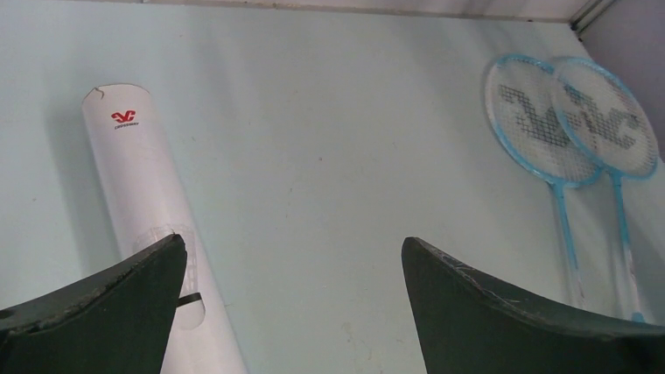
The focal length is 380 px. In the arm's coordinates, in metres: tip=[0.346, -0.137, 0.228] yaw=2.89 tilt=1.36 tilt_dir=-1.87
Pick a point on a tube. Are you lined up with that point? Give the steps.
Tube: at (137, 180)
Going straight down, the gripper lands at: (238, 327)
Offset right in the image ≈ -0.096 m
Offset up in the image ≈ 0.103 m
Image right, in the arm's axes = (cos(yaw), sin(yaw)) = (cos(2.89), sin(2.89)) = (-0.969, 0.249)
Image up, in the arm's axes = (-sin(yaw), cos(yaw)) = (-0.249, -0.969)
Move = offset right × image right + offset up × image up = -0.096 × (-0.969, 0.249) + 0.103 × (-0.249, -0.969) = (0.067, -0.124) m
Target = tip + move = (0.346, -0.137) + (0.067, -0.124) = (0.413, -0.261) m
Distance to move = √(0.067² + (-0.124)²) = 0.141 m
Lined up (within 0.02 m)? 0.141 ≥ 0.02, so no
